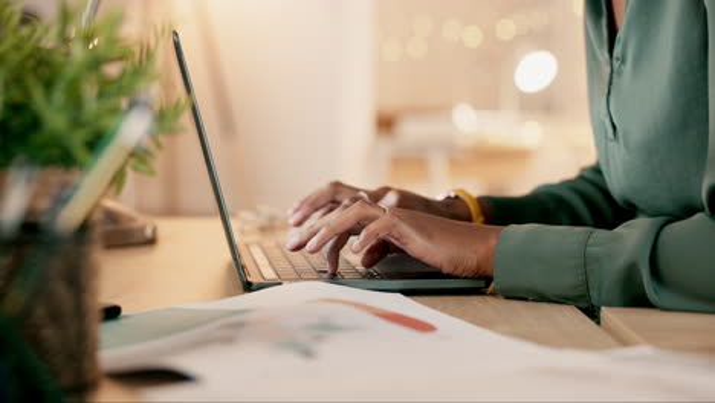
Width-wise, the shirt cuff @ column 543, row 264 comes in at 6.9 cm.
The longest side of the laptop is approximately 31.1 cm.
